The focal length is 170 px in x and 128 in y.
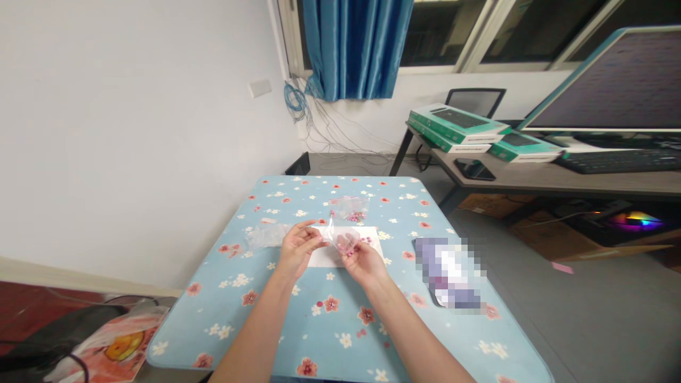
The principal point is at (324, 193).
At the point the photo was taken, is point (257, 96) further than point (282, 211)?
Yes

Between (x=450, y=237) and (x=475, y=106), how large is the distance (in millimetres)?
1930

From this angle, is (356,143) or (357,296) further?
(356,143)

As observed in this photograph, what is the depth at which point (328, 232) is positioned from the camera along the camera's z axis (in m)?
0.31

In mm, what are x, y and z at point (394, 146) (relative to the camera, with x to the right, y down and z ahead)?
(885, -788, 2155)

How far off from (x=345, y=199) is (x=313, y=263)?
25.3 centimetres

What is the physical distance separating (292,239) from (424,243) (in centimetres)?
30.1

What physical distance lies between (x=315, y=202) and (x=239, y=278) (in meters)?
0.30

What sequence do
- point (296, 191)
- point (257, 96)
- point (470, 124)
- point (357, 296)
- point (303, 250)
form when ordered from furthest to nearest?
1. point (257, 96)
2. point (470, 124)
3. point (296, 191)
4. point (357, 296)
5. point (303, 250)

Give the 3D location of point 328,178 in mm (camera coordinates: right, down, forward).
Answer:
(13, -72, 642)

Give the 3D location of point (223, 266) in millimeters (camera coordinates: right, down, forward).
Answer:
(-222, 215, 372)

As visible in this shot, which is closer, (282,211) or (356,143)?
(282,211)

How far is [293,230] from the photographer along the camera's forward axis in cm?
32.5

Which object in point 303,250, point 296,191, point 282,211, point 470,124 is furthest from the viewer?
point 470,124

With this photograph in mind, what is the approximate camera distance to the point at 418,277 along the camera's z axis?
34.3 centimetres

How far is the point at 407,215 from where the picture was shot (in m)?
0.48

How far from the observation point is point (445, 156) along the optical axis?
2.141ft

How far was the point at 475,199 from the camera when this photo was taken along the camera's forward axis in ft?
4.06

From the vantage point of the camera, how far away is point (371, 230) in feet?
1.45

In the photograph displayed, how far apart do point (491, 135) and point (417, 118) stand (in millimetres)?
410

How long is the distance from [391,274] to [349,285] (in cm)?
9.4

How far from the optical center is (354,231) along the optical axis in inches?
14.56

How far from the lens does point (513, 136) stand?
68.2 centimetres
